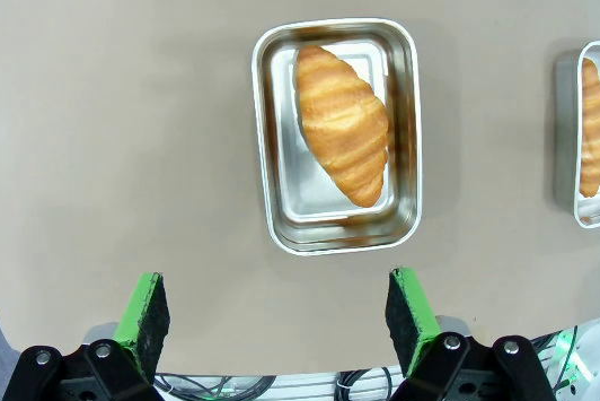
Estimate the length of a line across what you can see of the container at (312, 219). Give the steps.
Actual span ≈ 13.4 cm
Edge pixels: (259, 142), (419, 129)
Apparent span = √((419 − 259)² + (142 − 129)²) = 161 px
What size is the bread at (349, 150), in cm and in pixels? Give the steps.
Actual span ≈ 13.0 cm
Edge pixels: (333, 54), (358, 205)
Apparent span = √((358 − 333)² + (205 − 54)²) = 153 px
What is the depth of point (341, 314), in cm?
40.8
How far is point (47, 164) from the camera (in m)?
0.386
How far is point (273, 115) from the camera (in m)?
0.359
